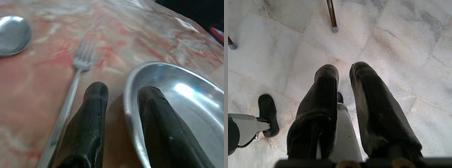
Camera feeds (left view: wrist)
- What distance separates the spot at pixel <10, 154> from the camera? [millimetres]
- 95 mm
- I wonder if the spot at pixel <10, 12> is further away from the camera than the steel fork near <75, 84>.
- yes
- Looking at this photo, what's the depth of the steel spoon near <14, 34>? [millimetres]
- 151 mm
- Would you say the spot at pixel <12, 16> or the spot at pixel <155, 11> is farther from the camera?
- the spot at pixel <155, 11>
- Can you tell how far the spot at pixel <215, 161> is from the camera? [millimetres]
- 153 mm
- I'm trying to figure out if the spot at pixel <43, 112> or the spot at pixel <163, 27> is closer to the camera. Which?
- the spot at pixel <43, 112>
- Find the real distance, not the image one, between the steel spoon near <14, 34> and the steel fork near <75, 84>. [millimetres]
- 85 mm
